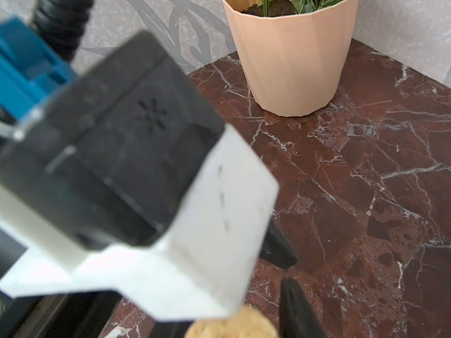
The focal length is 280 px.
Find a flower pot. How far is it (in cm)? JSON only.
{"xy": [293, 49], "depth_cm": 37.6}
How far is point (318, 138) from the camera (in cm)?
45.1
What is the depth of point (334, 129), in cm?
45.8
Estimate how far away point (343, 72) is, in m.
0.548
